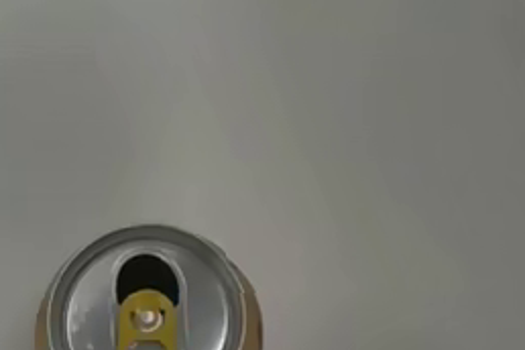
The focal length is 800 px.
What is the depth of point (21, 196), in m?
0.37
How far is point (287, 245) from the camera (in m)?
0.36
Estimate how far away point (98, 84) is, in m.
0.40
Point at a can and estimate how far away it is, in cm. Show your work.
Location: (133, 336)
Endpoints: (35, 338), (261, 338)
Span in the image = 261 − 35 = 226 px
Physical span ≈ 6.3 cm
Depth = focal length × physical span ÷ span in the image = 800 × 6.3 ÷ 226 = 22.3 cm
